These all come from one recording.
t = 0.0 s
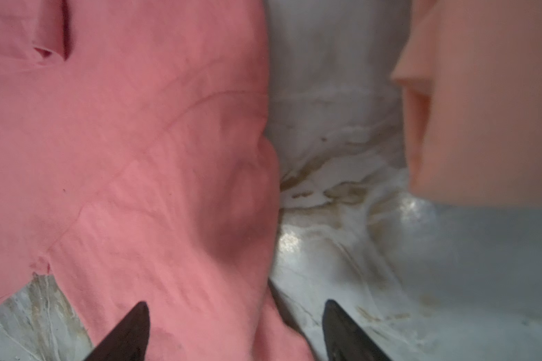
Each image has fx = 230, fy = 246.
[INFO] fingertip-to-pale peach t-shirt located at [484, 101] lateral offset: 2.1 inches to the right
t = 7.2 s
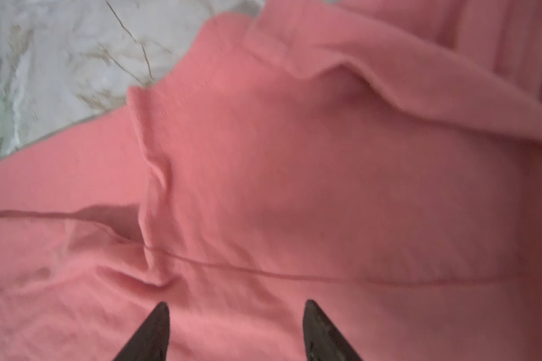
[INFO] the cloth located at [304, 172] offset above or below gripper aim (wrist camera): 1.2 inches up
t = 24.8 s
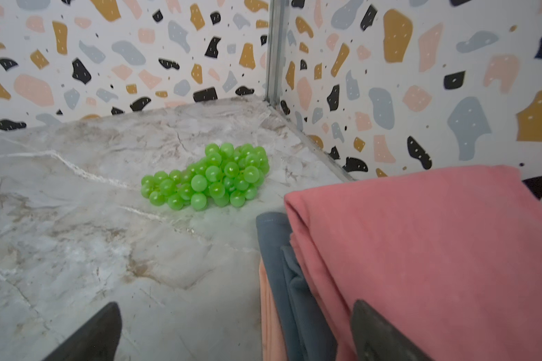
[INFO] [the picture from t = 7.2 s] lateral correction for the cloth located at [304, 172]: Right
